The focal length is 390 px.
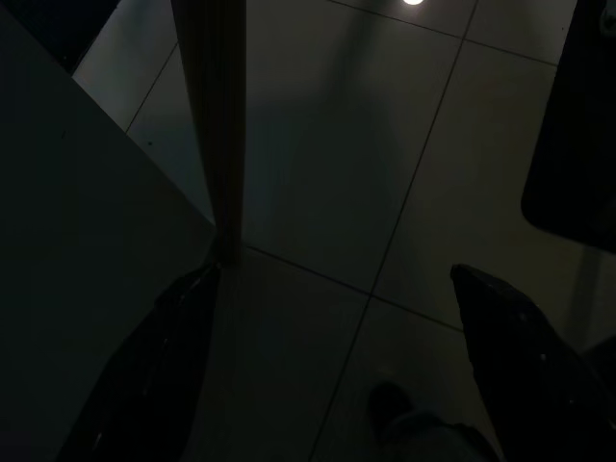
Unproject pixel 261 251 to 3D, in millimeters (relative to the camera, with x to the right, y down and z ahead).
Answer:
(-86, 36, 712)

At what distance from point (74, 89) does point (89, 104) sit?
0.076 feet

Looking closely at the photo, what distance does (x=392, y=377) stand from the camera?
0.636 m

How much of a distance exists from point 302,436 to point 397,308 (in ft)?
0.859

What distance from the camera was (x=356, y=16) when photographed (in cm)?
85.7

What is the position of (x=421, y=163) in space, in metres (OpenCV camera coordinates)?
(0.221, -0.134, 0.749)

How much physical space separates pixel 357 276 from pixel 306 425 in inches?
10.25

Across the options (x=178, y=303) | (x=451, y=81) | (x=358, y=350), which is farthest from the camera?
(x=451, y=81)

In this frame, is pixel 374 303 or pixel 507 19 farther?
pixel 507 19

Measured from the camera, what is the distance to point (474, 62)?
0.812 meters

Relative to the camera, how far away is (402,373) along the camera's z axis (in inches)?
25.05

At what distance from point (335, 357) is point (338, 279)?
0.437ft

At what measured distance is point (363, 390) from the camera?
0.632m

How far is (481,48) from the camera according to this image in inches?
32.23

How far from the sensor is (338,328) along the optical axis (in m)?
0.663

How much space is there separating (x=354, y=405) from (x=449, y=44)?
0.753m

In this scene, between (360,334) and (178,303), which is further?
(360,334)

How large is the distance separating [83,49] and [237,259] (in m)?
0.642

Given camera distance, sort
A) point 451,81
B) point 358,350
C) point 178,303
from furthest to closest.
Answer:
point 451,81
point 358,350
point 178,303

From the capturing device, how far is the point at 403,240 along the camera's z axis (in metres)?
0.704

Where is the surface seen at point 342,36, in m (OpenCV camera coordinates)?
(0.076, -0.434, 0.847)

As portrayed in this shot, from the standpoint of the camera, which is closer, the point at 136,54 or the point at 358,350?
the point at 358,350

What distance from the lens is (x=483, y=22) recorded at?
32.86 inches
